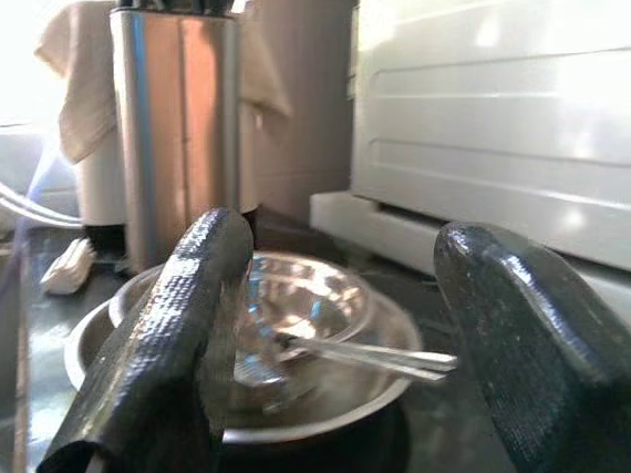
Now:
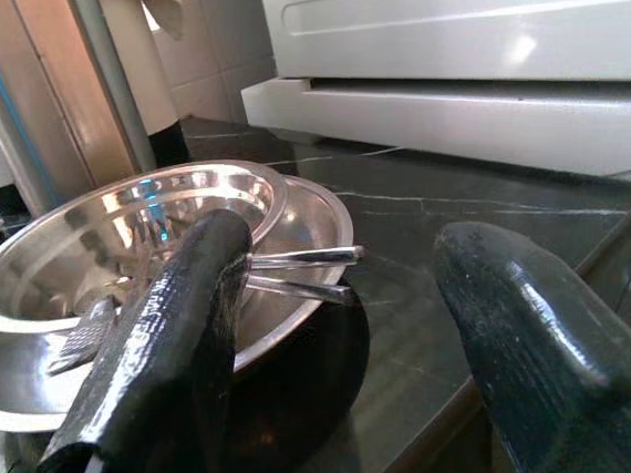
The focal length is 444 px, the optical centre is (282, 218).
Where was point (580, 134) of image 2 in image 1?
[616, 313]
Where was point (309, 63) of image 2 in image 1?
[382, 190]
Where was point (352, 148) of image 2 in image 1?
[408, 273]
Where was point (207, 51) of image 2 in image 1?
[289, 155]
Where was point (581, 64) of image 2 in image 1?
[624, 255]
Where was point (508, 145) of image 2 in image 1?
hidden
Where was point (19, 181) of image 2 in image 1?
[131, 225]
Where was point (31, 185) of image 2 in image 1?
[142, 231]
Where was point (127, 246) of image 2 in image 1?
hidden
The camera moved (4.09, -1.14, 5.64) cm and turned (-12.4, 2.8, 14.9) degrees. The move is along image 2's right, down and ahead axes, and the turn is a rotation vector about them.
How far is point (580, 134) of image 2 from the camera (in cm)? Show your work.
Match in image 1: (616, 313)
Lens distortion: small
Corrected for the turn = (616, 313) rotated by (12.4, -2.8, -14.9) degrees = (583, 132)
Shift in x = 583 - 580 = 3 px, too small to triangulate
Depth: about 29.1 cm
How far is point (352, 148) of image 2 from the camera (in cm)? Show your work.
Match in image 1: (408, 273)
Lens distortion: small
Corrected for the turn = (408, 273) rotated by (12.4, -2.8, -14.9) degrees = (383, 146)
Shift in x = 383 - 352 = 31 px
Pixels from centre = 383 - 282 = 101 px
Depth = (focal length * move right - pixels from centre * move ahead) / shift = (444 * 4.09 - 101 * 5.64) / 31 = (1815.96 - 569.64) / 31 = 1246.32 / 31 = 40.2 cm
